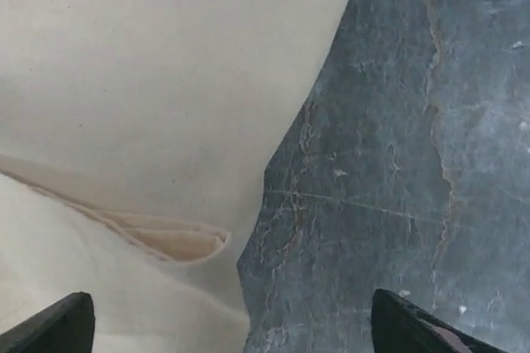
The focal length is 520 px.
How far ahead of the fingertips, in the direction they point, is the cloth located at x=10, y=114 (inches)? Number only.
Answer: 4.3
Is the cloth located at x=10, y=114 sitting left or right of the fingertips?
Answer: left
